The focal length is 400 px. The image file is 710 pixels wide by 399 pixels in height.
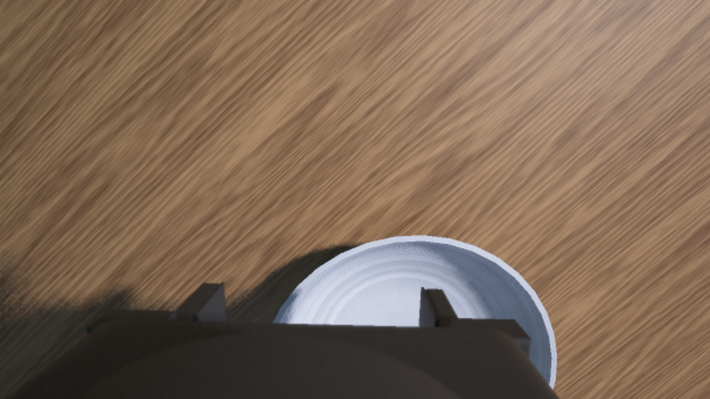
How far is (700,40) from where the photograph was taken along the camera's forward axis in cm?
22.2

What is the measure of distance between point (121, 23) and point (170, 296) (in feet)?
0.50

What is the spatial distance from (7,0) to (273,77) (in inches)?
5.44

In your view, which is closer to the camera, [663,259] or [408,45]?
[408,45]

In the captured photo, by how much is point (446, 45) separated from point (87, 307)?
0.846ft

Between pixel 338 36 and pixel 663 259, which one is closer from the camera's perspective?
pixel 338 36

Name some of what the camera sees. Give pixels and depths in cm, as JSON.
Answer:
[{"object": "bowl", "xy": [399, 278], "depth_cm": 23.9}]

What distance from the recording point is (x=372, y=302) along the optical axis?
9.51 inches

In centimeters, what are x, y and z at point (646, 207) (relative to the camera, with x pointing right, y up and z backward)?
(17.6, -0.5, -24.1)

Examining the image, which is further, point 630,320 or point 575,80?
point 630,320

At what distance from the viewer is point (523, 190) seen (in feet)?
0.77

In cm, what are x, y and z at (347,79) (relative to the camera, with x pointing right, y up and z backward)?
(-0.4, 6.6, -21.9)

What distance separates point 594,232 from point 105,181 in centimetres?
28.7

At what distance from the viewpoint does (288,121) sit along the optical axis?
22.2 cm

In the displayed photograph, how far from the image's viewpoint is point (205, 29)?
0.690 ft

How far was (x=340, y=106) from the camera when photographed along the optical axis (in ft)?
0.73

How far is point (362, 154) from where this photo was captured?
0.746 feet

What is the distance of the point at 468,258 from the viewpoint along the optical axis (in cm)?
21.6
